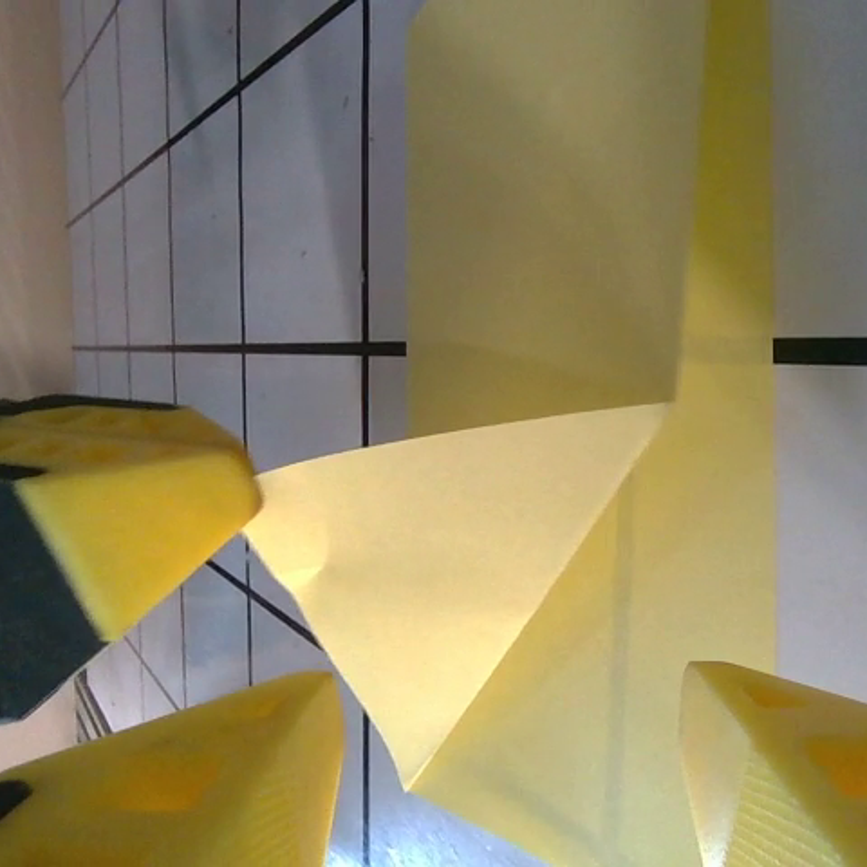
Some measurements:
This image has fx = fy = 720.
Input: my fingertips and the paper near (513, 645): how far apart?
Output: roughly 7.0 centimetres
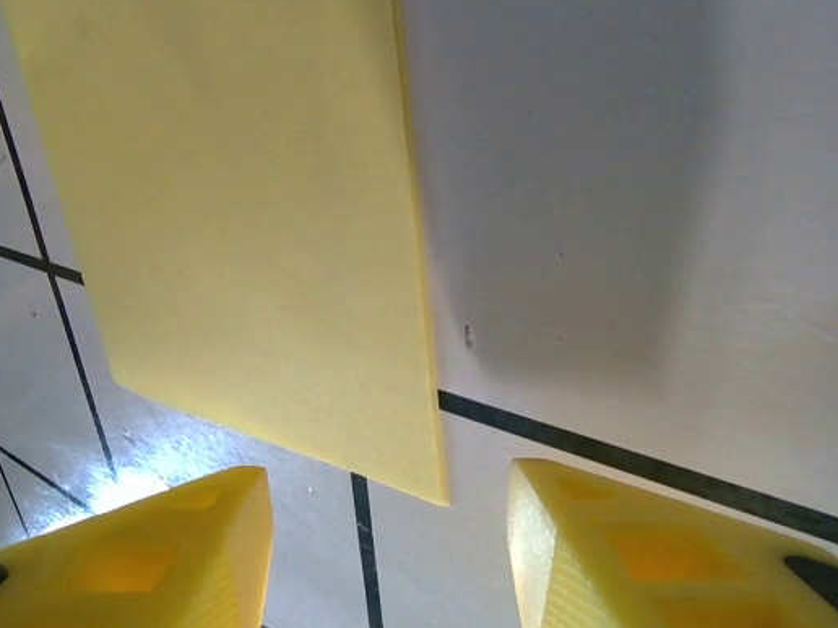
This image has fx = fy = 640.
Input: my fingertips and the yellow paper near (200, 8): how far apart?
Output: roughly 8.1 centimetres
